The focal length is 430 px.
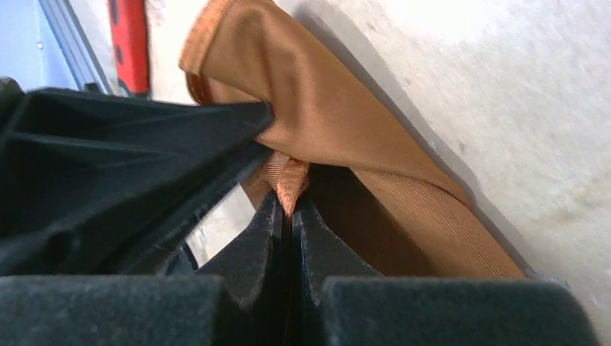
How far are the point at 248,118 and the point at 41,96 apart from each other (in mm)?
67

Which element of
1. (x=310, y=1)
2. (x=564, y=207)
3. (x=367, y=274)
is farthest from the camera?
(x=310, y=1)

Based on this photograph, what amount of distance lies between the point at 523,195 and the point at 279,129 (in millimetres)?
74

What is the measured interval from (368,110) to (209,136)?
0.051 meters

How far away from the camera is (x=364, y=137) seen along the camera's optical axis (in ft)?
0.415

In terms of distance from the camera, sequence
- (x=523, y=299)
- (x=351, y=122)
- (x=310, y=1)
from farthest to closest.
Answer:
(x=310, y=1) → (x=351, y=122) → (x=523, y=299)

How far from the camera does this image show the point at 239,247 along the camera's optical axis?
9.5 centimetres

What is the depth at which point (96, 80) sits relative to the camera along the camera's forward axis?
403 mm

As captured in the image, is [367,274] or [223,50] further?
[223,50]

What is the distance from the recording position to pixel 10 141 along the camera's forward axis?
0.117 m

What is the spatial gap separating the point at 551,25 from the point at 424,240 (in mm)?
64

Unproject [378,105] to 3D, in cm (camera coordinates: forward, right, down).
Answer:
(13.2, 2.2, -2.1)

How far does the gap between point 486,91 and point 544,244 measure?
0.140ft

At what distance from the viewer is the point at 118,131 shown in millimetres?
141

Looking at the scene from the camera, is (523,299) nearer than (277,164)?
Yes

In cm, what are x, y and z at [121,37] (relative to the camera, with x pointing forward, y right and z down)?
(27.7, -12.2, -9.0)

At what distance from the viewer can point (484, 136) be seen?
0.387ft

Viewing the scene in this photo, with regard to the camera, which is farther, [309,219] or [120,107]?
[120,107]

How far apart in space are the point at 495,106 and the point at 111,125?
120 mm

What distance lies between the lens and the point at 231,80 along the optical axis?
0.469ft

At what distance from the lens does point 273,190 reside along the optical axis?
14.4 cm

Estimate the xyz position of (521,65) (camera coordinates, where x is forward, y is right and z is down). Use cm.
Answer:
(10.5, 5.3, -2.6)

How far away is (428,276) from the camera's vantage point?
131 millimetres
